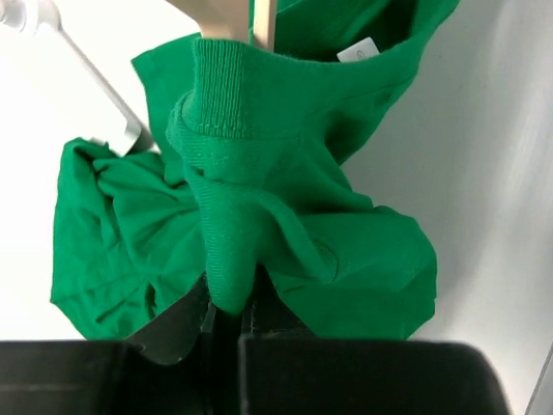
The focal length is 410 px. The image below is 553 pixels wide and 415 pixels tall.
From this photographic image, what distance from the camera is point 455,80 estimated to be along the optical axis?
0.948 ft

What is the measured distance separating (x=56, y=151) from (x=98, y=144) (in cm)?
6.7

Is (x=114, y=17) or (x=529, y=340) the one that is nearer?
(x=529, y=340)

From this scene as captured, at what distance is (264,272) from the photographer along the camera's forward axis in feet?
0.422

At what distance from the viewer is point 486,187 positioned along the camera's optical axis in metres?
0.291

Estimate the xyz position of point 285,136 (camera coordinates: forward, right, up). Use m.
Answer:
(0.109, 0.002, 0.019)

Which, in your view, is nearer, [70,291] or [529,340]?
[529,340]

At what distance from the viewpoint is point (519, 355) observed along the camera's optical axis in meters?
0.299

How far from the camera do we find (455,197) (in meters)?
0.299

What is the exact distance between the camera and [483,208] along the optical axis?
29.4 cm

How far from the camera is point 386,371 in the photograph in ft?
0.107

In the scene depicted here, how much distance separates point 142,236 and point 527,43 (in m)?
0.326

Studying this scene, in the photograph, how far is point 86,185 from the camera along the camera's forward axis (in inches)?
14.80

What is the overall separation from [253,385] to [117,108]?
0.396 metres

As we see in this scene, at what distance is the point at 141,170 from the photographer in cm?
36.1

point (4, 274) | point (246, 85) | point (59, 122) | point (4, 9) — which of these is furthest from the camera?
point (4, 274)

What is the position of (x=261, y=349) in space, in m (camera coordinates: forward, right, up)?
(0.035, -0.001, -0.012)

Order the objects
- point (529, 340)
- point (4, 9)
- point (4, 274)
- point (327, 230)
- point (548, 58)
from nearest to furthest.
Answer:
point (327, 230) → point (548, 58) → point (529, 340) → point (4, 9) → point (4, 274)

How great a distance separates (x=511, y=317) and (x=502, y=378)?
4.8 centimetres

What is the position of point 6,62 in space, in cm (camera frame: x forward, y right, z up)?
(45.3, -31.0, 16.6)

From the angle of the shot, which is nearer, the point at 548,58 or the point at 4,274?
the point at 548,58

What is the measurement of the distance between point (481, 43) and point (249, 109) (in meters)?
0.249

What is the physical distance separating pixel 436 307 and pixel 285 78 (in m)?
0.268
